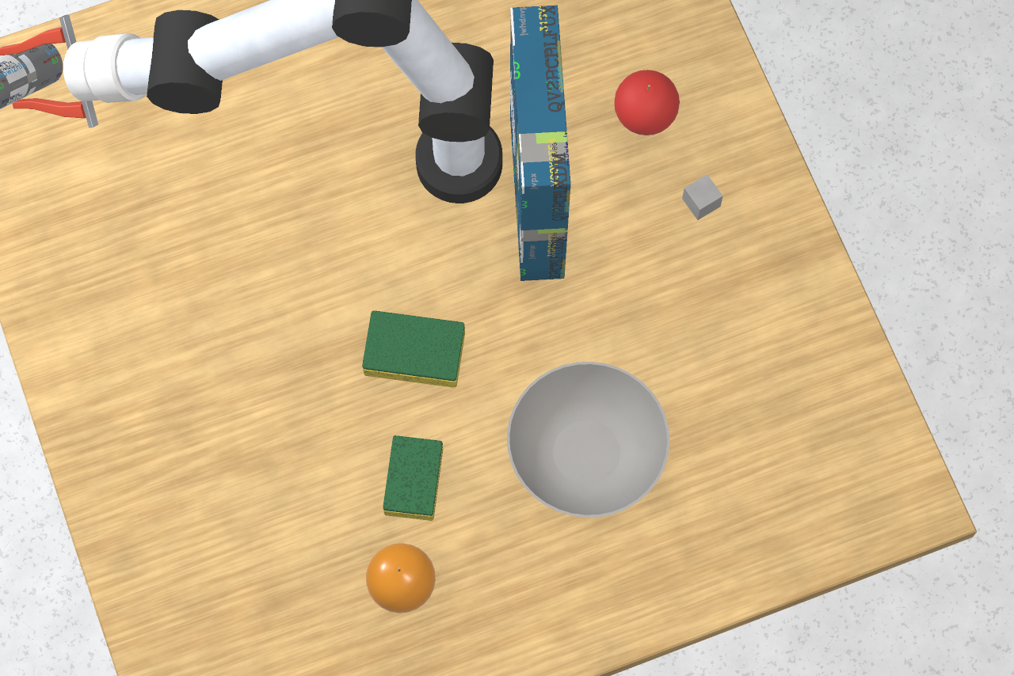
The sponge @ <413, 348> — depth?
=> 2.62 m
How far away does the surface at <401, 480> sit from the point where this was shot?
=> 2.57 m
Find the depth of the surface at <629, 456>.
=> 2.60 m
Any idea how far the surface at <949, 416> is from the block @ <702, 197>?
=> 0.86 m
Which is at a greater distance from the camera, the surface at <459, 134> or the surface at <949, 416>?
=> the surface at <949, 416>
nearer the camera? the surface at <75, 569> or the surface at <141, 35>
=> the surface at <141, 35>
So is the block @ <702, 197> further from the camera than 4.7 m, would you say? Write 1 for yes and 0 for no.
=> 0
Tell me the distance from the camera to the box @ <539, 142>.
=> 2.43 m
